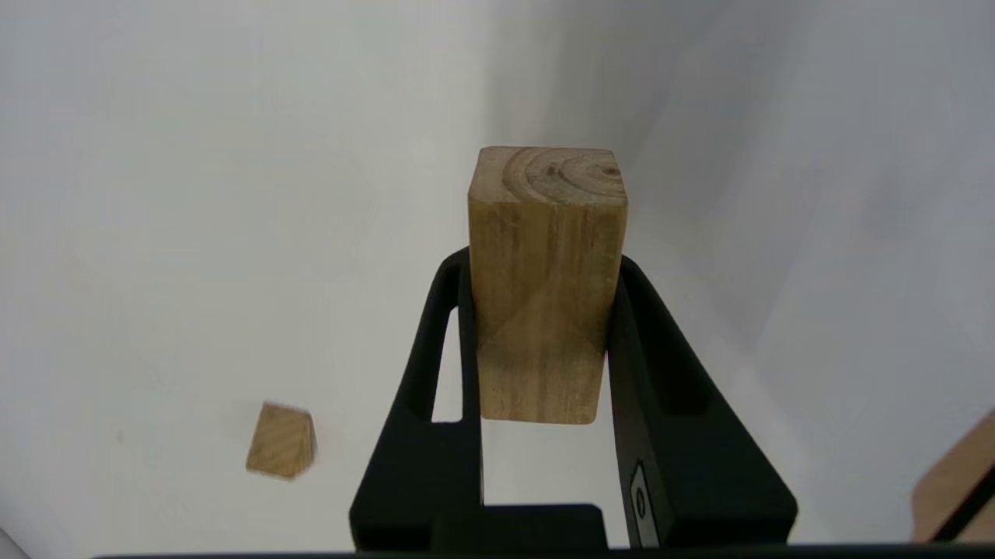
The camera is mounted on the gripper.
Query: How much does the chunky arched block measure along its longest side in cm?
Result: 6.4
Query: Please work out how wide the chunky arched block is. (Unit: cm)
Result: 2.9
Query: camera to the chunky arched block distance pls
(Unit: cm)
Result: 10.1
